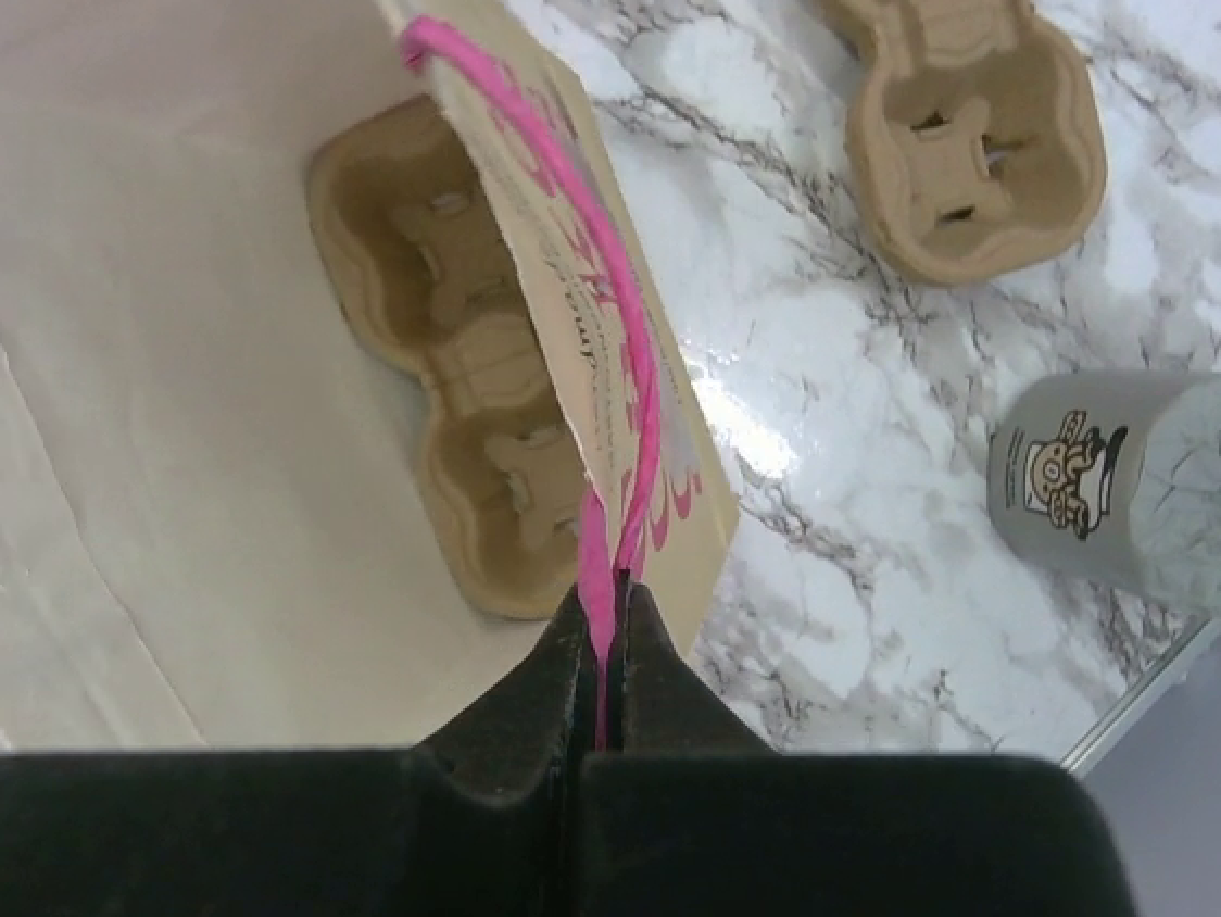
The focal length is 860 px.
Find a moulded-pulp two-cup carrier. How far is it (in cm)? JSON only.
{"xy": [974, 129], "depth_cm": 40.2}
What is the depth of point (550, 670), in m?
0.10
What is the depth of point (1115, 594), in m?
0.46
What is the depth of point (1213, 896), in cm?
40.5
